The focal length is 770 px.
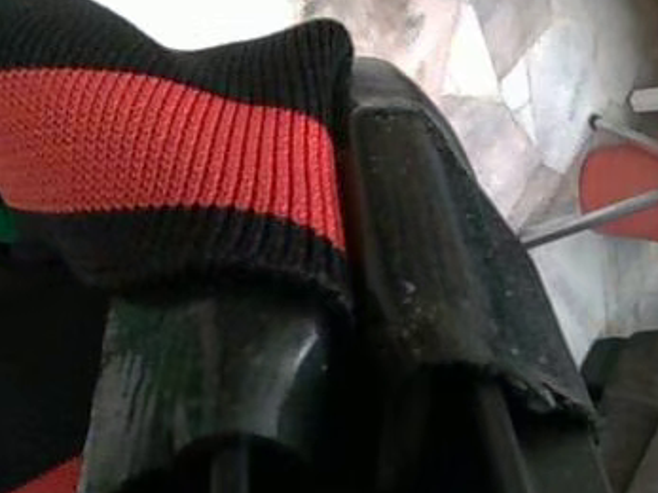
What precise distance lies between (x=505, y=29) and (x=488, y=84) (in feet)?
0.333

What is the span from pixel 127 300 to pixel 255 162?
0.014m

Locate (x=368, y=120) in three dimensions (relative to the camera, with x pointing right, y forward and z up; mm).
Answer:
(3, 65, 11)

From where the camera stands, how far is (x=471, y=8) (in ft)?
3.751

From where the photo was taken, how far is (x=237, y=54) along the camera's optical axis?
0.069 m

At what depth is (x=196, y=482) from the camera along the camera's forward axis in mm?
70

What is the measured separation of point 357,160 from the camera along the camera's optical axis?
0.062 meters

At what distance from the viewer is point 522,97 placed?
1.190 meters

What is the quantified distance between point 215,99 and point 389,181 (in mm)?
16

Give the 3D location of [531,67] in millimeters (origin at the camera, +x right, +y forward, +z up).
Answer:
(326, 1207, 287)

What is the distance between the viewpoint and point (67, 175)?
6.2 cm

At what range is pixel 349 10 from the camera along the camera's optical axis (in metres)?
1.021

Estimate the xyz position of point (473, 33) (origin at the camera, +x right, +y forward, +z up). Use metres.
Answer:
(0.219, 1.142, 0.324)

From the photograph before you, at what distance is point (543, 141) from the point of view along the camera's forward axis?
47.67 inches

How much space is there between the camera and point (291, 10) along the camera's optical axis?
97.3cm
